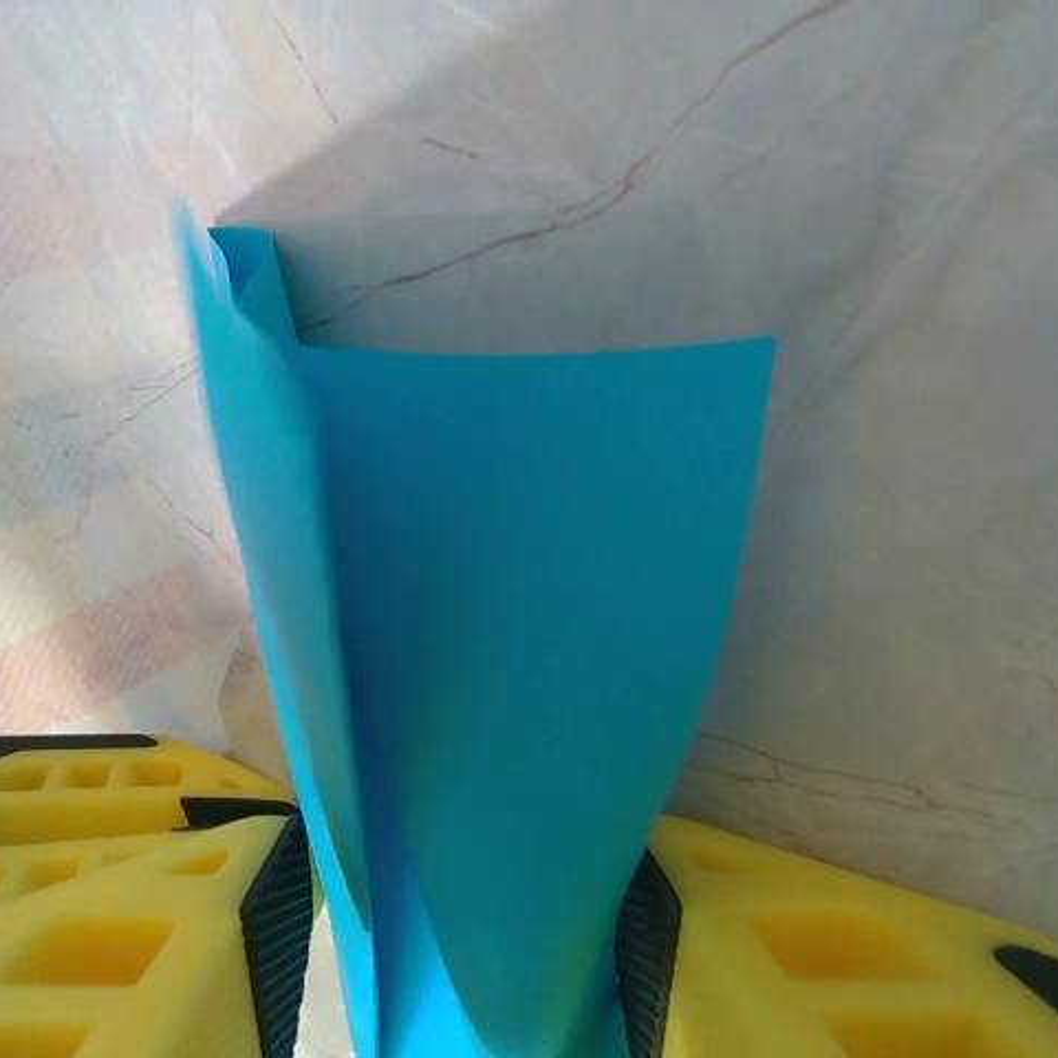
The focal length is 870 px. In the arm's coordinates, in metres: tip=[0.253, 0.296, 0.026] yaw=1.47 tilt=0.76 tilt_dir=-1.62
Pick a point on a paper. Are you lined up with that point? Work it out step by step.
Paper: at (521, 618)
Where the gripper would land if lowered straight down: (552, 776)
Gap right in the image ≈ 0.005 m (measured parallel to the ground, though from here the point appears left of the landing spot)
Gap up in the image ≈ 0.032 m
Image right, in the arm's axes = (cos(yaw), sin(yaw)) = (cos(1.47), sin(1.47)) = (0.101, 0.995)
Image up, in the arm's axes = (-sin(yaw), cos(yaw)) = (-0.995, 0.101)
Move = gap right * image right + gap up * image up = 0.005 * (0.101, 0.995) + 0.032 * (-0.995, 0.101) = (-0.031, 0.008) m
Goal = tip + move = (0.253, 0.296) + (-0.031, 0.008) = (0.222, 0.304) m
Length of the move = sqrt((-0.031)^2 + 0.008^2) = 0.032 m
Lined up (within 0.02 m)? 0.032 >= 0.02, so no
